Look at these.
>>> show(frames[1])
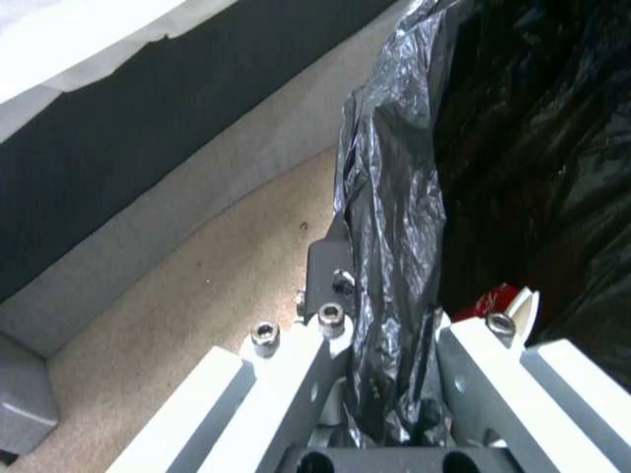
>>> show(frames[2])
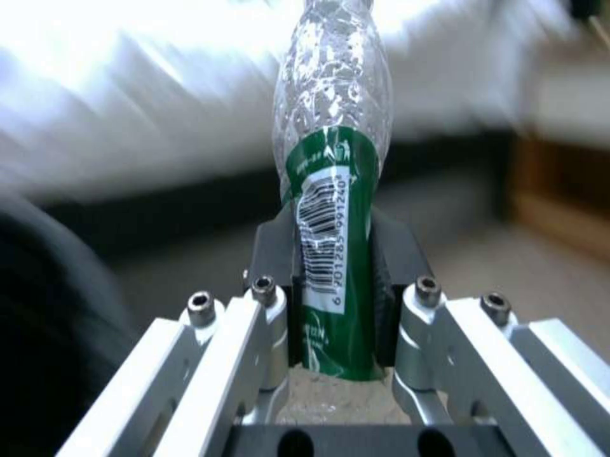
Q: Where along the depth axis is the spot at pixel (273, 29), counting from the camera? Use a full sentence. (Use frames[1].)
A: From where the picture was taken, the spot at pixel (273, 29) is about 44.9 cm away.
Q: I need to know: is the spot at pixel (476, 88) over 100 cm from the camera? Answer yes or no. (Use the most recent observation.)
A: no
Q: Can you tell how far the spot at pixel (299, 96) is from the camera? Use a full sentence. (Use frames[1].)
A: From where the picture was taken, the spot at pixel (299, 96) is about 60.2 cm away.
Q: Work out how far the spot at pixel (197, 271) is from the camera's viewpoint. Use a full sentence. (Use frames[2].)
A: The distance between the camera and the spot at pixel (197, 271) comes out to 59.1 cm.
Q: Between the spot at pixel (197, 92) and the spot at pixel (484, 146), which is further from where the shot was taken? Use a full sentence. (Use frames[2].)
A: For the spot at pixel (484, 146) versus the spot at pixel (197, 92), the deeper object is the spot at pixel (484, 146).
